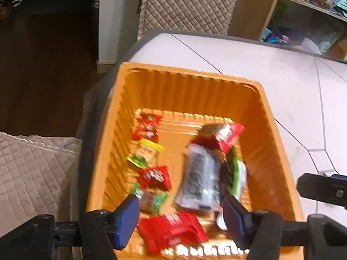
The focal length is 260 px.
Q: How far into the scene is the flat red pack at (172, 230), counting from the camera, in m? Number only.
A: 0.249
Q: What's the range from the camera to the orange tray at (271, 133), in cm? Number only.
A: 31.5
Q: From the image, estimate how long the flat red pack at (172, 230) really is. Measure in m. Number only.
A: 0.064
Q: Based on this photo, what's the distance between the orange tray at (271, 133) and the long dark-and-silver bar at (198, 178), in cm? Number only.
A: 11.0
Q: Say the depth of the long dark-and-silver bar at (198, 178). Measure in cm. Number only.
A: 29.9
